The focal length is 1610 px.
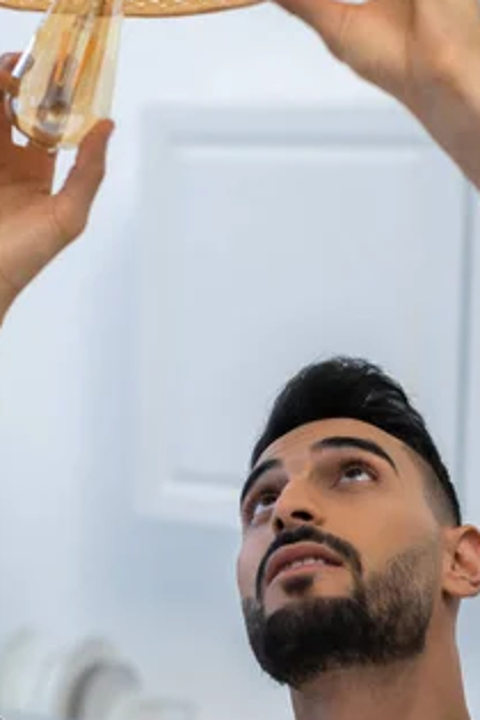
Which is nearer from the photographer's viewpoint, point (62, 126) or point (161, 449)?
point (62, 126)

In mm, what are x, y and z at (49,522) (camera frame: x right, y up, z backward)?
(-337, -286, -2836)

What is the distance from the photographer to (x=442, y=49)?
2.80 feet

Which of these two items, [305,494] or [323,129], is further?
[323,129]

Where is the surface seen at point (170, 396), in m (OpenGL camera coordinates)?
(-0.11, -0.06, -2.43)

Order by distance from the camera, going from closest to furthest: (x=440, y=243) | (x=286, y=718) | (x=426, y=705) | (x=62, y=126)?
(x=62, y=126), (x=426, y=705), (x=440, y=243), (x=286, y=718)

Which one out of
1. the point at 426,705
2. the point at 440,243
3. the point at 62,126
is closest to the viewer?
the point at 62,126

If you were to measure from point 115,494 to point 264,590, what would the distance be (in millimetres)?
1479

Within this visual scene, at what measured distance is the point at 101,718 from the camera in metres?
2.53

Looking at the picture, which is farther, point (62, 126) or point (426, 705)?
point (426, 705)

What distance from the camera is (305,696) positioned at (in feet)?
4.37

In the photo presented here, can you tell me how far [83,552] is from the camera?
9.21 feet

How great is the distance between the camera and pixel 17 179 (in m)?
1.13

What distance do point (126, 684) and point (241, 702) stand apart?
0.20 metres

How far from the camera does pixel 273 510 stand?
1360mm

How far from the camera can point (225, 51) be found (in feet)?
8.85

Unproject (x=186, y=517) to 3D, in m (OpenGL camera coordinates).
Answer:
(-0.08, -0.24, -2.42)

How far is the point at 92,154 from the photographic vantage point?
1.07 m

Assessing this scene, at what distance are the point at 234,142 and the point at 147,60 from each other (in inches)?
18.4

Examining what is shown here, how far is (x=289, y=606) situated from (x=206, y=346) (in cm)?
109

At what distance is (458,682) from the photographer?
1371mm

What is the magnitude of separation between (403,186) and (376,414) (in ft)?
2.68

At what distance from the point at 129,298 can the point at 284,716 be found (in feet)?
2.46
